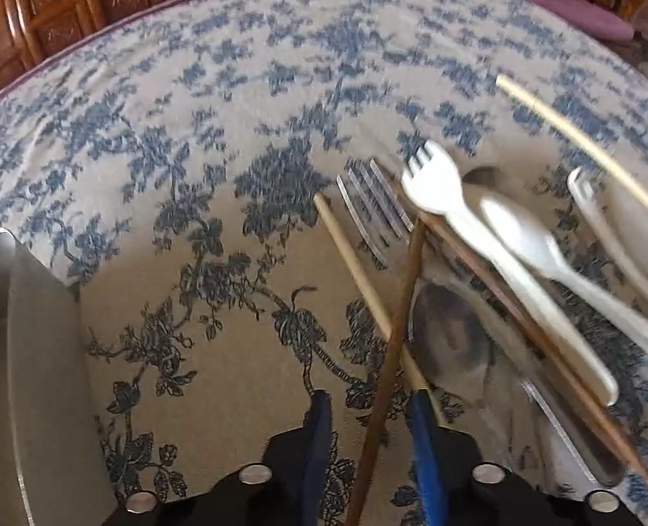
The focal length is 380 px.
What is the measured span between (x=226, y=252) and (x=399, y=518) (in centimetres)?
13.5

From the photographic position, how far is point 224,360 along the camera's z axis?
14.7 cm

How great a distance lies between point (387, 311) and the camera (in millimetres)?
153

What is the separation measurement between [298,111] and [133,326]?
0.162 meters

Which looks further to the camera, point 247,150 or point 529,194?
point 247,150

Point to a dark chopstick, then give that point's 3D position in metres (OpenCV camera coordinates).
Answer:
(373, 444), at (0.017, 0.064, 0.124)

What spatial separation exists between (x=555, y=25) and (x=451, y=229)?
16.42 inches

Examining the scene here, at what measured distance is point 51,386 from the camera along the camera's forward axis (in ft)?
0.373

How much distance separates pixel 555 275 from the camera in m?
0.140

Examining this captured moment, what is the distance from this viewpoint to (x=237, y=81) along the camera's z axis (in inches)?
10.51

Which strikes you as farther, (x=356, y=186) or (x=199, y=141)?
(x=199, y=141)

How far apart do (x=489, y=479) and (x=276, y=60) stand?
0.312 metres

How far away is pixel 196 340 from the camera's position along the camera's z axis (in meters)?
0.153

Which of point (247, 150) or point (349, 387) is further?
point (247, 150)

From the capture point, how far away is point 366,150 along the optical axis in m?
0.209

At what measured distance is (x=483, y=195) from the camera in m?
0.155

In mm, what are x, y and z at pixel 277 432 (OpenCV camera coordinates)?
(-18, 61, 130)

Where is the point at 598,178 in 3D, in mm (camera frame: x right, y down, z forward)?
(168, -59, 191)
